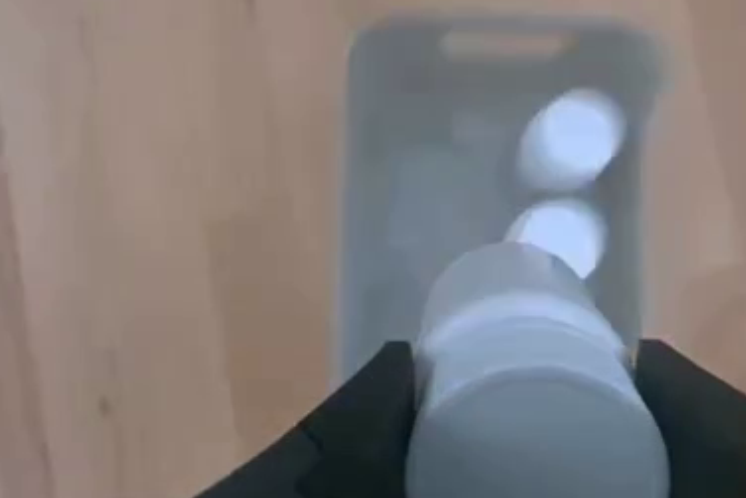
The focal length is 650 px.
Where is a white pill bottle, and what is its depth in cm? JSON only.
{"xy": [538, 459], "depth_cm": 8.3}
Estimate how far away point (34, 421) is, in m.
0.33
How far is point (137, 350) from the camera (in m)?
0.33
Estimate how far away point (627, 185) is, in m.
0.35
